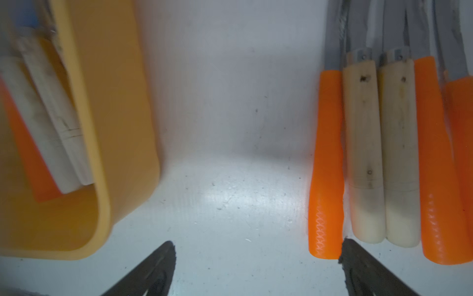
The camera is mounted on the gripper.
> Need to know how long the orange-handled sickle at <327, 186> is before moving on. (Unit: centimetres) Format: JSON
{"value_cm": 13.8}
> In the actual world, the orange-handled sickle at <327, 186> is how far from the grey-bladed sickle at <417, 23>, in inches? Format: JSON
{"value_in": 4.7}
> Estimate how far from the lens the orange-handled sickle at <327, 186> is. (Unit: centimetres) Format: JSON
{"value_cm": 13.0}
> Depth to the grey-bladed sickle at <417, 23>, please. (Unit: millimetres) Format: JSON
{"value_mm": 110}
